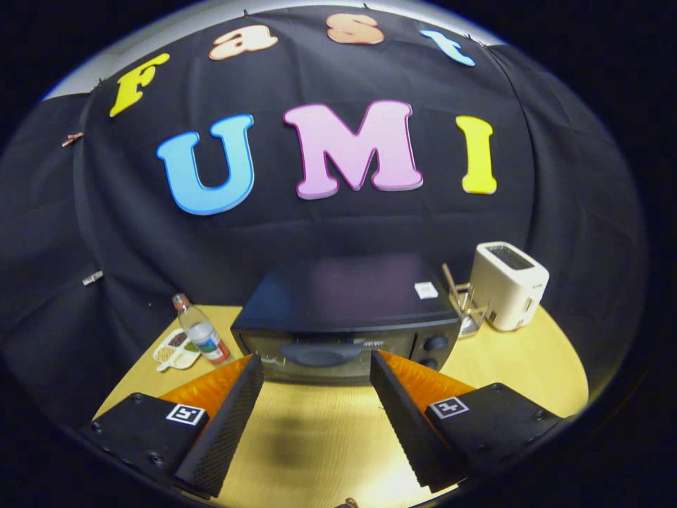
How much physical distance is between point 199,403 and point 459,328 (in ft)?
1.023

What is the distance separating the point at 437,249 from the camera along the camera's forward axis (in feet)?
2.369

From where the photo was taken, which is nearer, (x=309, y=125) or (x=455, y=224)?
(x=309, y=125)

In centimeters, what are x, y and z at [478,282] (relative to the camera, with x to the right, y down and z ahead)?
(38.6, 8.4, 54.7)

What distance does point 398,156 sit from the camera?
1.924 ft

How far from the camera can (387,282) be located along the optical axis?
37.6 cm

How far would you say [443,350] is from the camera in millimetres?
280

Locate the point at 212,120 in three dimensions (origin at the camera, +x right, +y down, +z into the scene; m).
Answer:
(-0.345, -0.450, 0.482)

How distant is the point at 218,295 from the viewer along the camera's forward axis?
72.3 centimetres

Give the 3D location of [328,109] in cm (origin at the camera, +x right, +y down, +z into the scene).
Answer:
(-1.5, -45.5, 51.4)

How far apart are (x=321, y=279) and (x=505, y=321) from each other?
1.466 ft

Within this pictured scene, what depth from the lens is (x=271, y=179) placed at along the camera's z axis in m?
0.586

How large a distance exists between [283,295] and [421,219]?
503 mm

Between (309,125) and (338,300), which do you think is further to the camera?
(309,125)

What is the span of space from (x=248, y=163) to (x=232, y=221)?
200 millimetres

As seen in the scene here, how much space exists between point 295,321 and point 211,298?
583 mm

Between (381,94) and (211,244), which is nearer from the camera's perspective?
(381,94)

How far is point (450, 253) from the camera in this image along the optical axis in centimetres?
73.3

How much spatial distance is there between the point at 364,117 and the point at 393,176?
21.3 cm

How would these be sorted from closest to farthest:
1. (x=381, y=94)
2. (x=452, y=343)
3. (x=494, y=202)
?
(x=452, y=343) < (x=381, y=94) < (x=494, y=202)

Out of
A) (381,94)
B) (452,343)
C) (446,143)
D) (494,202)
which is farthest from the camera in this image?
(494,202)

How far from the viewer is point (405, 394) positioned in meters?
0.085

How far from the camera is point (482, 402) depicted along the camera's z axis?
58 millimetres
